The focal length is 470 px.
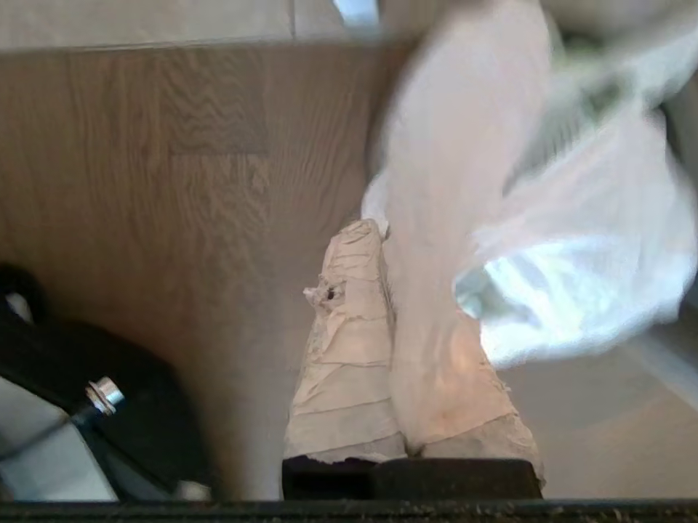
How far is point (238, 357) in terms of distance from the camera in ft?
2.332

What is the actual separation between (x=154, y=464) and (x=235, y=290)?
0.813 feet

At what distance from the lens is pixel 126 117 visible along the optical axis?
62.3 cm

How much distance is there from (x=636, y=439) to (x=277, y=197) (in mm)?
633

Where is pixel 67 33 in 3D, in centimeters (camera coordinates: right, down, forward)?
(-36.6, -29.7, 59.9)

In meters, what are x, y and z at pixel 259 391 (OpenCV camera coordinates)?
(-0.138, 0.202, 0.724)

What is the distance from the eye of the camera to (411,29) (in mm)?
565

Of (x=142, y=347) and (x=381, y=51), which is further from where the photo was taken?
(x=142, y=347)

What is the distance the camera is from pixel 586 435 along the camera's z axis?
27.58 inches

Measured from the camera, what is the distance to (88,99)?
62.1 cm

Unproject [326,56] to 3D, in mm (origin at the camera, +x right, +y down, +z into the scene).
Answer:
(-29, -254, 581)

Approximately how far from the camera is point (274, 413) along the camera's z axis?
73.2 centimetres

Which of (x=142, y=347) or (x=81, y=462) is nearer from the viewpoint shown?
(x=81, y=462)

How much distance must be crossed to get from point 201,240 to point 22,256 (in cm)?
28.7

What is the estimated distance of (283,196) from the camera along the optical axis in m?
0.635

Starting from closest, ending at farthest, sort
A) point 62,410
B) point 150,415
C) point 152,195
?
point 62,410
point 150,415
point 152,195

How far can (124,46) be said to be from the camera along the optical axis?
598mm

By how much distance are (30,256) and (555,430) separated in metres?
0.830

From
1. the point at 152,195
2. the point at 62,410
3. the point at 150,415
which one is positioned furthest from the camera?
the point at 152,195

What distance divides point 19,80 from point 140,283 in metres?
0.315

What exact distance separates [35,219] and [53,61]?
0.225 meters

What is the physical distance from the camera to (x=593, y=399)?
0.683m

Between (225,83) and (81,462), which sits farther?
(225,83)
